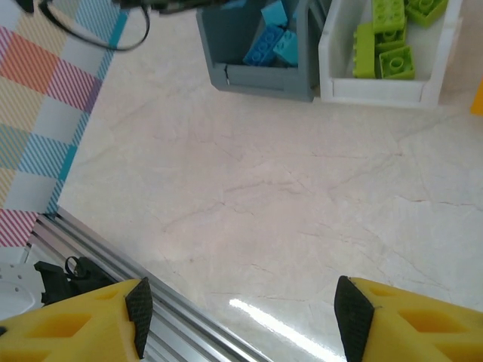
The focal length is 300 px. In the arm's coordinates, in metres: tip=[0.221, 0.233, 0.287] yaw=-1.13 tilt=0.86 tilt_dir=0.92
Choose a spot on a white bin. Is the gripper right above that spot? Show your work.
White bin: pixel (339, 75)
Going straight down, the gripper lands at: (362, 274)
Gap right in the picture ~ 0.006 m (measured parallel to the ground, though from here the point appears left of the landing spot)
Gap up in the picture ~ 0.231 m
Picture right, in the arm's axes = (cos(yaw), sin(yaw)) = (cos(-1.13), sin(-1.13)) = (0.427, -0.904)
Picture up, in the arm's axes = (-sin(yaw), cos(yaw)) = (0.904, 0.427)
Move = gap right * picture right + gap up * picture up = 0.006 * (0.427, -0.904) + 0.231 * (0.904, 0.427) = (0.211, 0.093) m
Goal = tip + move = (0.221, 0.233) + (0.211, 0.093) = (0.432, 0.326) m
Distance to move = sqrt(0.211**2 + 0.093**2) = 0.231 m
Lined up (within 0.02 m)? 0.231 >= 0.02, so no
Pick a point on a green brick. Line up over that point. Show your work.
Green brick: pixel (389, 13)
Going straight down, the gripper lands at: (362, 274)
Gap right in the picture ~ 0.069 m
Gap up in the picture ~ 0.277 m
Picture right, in the arm's axes = (cos(yaw), sin(yaw)) = (cos(-1.13), sin(-1.13)) = (0.427, -0.904)
Picture up, in the arm's axes = (-sin(yaw), cos(yaw)) = (0.904, 0.427)
Move = gap right * picture right + gap up * picture up = 0.069 * (0.427, -0.904) + 0.277 * (0.904, 0.427) = (0.280, 0.056) m
Goal = tip + move = (0.221, 0.233) + (0.280, 0.056) = (0.501, 0.289) m
Distance to move = sqrt(0.280**2 + 0.056**2) = 0.286 m
Lined up to begin with (within 0.02 m)? 0.286 >= 0.02, so no
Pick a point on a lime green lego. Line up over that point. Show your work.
Lime green lego: pixel (396, 62)
Going straight down, the gripper lands at: (362, 274)
Gap right in the picture ~ 0.067 m
Gap up in the picture ~ 0.226 m
Picture right, in the arm's axes = (cos(yaw), sin(yaw)) = (cos(-1.13), sin(-1.13)) = (0.427, -0.904)
Picture up, in the arm's axes = (-sin(yaw), cos(yaw)) = (0.904, 0.427)
Move = gap right * picture right + gap up * picture up = 0.067 * (0.427, -0.904) + 0.226 * (0.904, 0.427) = (0.233, 0.036) m
Goal = tip + move = (0.221, 0.233) + (0.233, 0.036) = (0.454, 0.269) m
Distance to move = sqrt(0.233**2 + 0.036**2) = 0.236 m
Lined up to begin with (within 0.02 m)? 0.236 >= 0.02, so no
